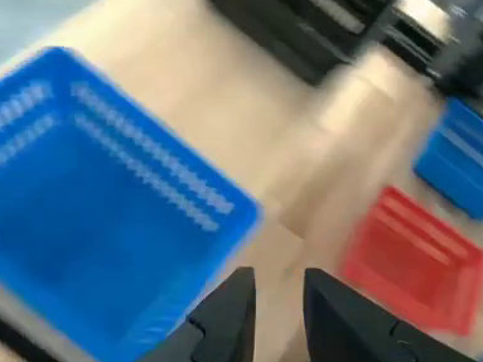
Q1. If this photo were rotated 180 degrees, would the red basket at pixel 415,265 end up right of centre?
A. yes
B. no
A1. B

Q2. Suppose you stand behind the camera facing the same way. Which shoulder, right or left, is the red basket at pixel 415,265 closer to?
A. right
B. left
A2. A

